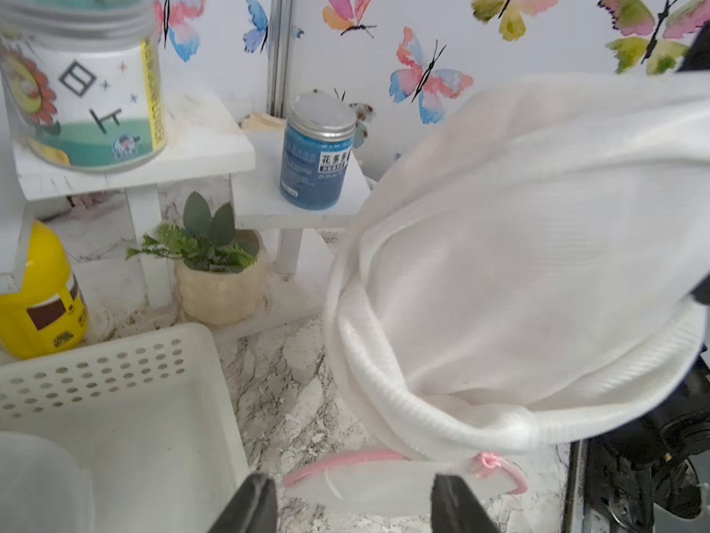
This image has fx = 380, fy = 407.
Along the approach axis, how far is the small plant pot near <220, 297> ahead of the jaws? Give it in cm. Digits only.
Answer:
28.9
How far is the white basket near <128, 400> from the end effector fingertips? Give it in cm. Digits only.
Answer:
34.3
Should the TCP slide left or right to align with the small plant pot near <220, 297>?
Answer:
left
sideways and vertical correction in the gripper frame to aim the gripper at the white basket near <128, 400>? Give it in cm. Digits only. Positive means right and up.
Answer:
(-21.0, -17.3)
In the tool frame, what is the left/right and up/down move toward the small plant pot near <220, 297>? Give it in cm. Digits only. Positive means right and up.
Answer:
(-13.9, -11.5)
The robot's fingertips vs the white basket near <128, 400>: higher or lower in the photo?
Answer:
lower
